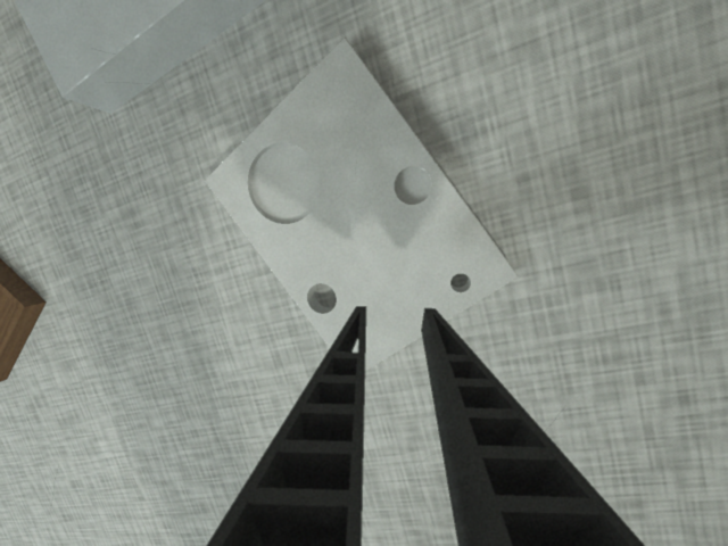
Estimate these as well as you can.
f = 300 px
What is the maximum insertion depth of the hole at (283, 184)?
0.4 centimeters.
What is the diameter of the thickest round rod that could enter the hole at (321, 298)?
1.6 centimeters.
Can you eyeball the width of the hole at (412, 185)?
1.7 centimeters.
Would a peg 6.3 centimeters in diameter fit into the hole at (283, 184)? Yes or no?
No.
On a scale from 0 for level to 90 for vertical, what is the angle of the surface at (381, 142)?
0°.
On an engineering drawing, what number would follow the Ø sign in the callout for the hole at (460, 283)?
0.9 centimeters.
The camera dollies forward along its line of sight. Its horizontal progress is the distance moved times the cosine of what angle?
74°.
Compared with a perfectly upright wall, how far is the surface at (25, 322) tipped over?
0°.
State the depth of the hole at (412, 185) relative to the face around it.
0.5 centimeters.
